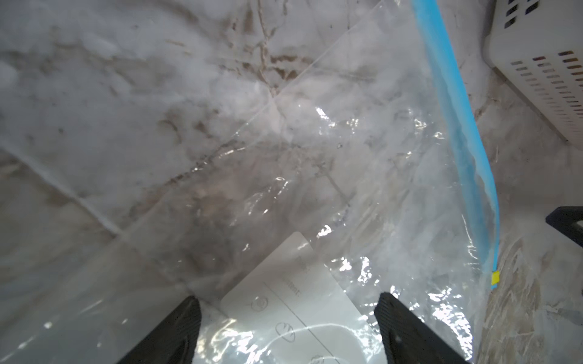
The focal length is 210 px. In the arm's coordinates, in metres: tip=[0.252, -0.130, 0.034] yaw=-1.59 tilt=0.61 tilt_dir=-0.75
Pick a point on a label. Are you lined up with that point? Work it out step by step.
Label: pixel (293, 302)
Going straight down, the gripper lands at: (267, 286)
Error right in the picture ≈ 0.017 m
Error up in the picture ≈ -0.013 m
Picture right, in the arm's axes = (cos(yaw), sin(yaw)) = (cos(-1.59), sin(-1.59)) = (-0.019, -1.000)
Picture up, in the arm's axes = (-sin(yaw), cos(yaw)) = (1.000, -0.019)
Move = error right · picture right + error up · picture up = 0.017 · (-0.019, -1.000) + (-0.013) · (1.000, -0.019) = (-0.013, -0.017) m
New position = tip + move = (0.252, -0.130) + (-0.013, -0.017) = (0.239, -0.147) m
Length of the move = √((-0.013)² + (-0.017)²) = 0.021 m
Lined up (within 0.02 m)? 0.021 ≥ 0.02, so no
